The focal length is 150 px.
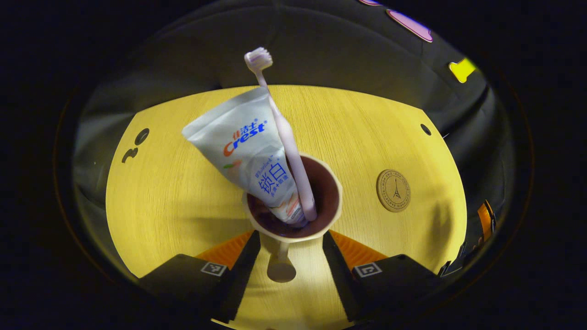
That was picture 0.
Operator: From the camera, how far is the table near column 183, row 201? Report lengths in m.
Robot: Around 0.173 m.
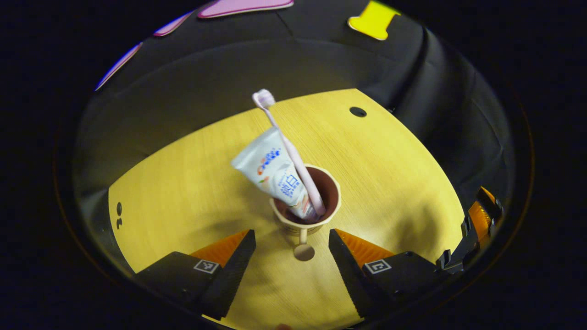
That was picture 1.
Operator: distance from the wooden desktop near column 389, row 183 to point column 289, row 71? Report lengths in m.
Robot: Around 0.376 m.
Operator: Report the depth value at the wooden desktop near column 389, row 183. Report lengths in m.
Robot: Around 0.263 m.
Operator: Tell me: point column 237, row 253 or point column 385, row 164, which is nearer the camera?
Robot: Point column 237, row 253.
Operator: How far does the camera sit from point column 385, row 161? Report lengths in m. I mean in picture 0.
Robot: Around 0.249 m.
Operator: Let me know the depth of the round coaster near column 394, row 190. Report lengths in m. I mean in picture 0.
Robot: Around 0.221 m.
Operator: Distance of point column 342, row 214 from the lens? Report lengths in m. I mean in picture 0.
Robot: Around 0.196 m.
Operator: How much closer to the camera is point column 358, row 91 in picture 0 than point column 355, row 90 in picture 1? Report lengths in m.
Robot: 0.124 m.
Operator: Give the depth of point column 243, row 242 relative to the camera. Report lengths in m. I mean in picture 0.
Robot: Around 0.114 m.
